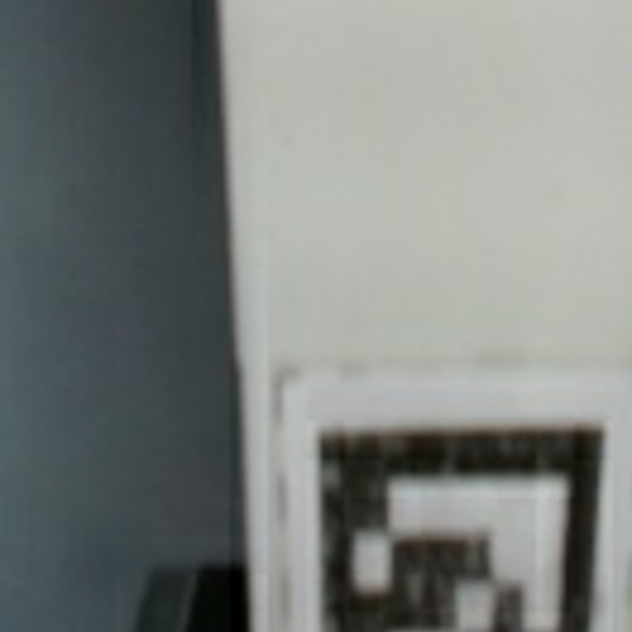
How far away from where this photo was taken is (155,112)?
12.8cm

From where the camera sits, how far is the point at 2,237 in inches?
5.31

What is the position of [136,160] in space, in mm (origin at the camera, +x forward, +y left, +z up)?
(130, 30, 15)

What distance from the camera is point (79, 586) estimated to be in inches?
6.04

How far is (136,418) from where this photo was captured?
0.472 feet

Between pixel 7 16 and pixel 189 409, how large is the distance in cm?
4.8

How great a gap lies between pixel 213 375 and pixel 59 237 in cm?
2.9

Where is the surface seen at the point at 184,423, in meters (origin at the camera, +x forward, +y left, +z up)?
(0.144, 0.024, -0.011)

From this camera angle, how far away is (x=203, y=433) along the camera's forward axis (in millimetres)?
144

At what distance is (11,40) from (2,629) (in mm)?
67

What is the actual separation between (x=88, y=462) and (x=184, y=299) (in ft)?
0.09

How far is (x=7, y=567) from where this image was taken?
0.501ft

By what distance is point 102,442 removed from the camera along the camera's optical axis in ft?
0.48

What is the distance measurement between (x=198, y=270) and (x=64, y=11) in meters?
0.03

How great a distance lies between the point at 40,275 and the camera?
0.448 ft

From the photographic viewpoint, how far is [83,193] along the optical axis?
0.13m

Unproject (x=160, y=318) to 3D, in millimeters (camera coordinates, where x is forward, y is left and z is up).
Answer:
(138, 27, 0)

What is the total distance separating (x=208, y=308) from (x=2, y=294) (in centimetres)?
3.5
